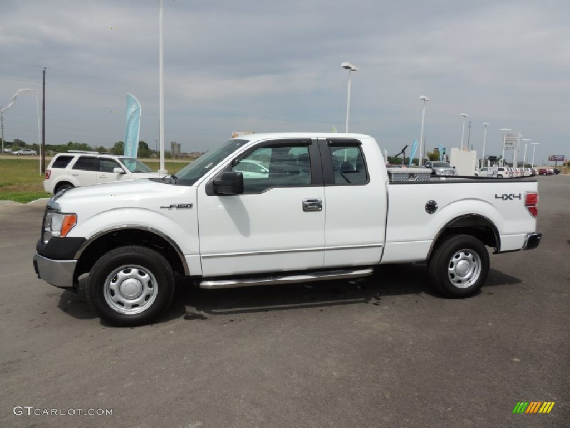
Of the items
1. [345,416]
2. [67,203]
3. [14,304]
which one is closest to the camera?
[345,416]

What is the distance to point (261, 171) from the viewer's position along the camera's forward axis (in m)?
4.67

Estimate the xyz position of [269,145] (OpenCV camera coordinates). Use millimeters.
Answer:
(-166, -744, 4754)

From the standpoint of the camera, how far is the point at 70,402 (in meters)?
3.11

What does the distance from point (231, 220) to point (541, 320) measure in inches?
138

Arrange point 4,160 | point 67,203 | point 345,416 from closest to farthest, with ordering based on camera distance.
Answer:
point 345,416, point 67,203, point 4,160

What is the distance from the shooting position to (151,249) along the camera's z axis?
446cm

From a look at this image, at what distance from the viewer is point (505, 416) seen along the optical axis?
117 inches

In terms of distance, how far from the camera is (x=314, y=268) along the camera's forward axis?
4871mm

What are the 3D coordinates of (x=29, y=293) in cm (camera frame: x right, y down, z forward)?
(-315, 98, 541)

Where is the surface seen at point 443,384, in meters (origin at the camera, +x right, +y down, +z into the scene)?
(1.22, 1.31, 3.38)

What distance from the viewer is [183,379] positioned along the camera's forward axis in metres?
3.41

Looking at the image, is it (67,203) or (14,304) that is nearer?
(67,203)

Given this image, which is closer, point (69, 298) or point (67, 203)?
point (67, 203)

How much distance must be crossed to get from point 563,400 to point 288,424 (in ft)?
6.58

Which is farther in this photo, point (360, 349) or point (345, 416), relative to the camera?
point (360, 349)

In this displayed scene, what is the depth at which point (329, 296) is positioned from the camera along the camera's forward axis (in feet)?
17.8

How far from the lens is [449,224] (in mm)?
5223

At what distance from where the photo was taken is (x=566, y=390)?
3.30 m

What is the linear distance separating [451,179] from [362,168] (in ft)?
5.92

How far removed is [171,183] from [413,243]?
9.31 ft

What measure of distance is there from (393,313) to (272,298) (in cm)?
142

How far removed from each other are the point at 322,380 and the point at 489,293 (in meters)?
3.26
